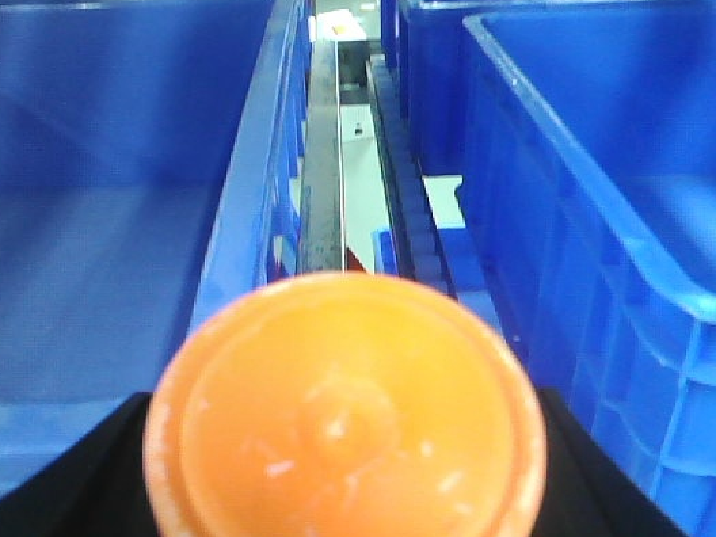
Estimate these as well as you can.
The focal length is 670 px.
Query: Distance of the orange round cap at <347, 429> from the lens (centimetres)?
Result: 8.2 cm.
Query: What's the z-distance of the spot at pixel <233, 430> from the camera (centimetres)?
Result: 8.2 cm.
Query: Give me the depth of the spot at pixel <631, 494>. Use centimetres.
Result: 8.4 cm.
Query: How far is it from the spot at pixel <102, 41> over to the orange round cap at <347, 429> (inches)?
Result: 21.5 in.
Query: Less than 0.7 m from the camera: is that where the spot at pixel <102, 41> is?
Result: Yes.
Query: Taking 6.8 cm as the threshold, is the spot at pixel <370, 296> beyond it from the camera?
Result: Yes.
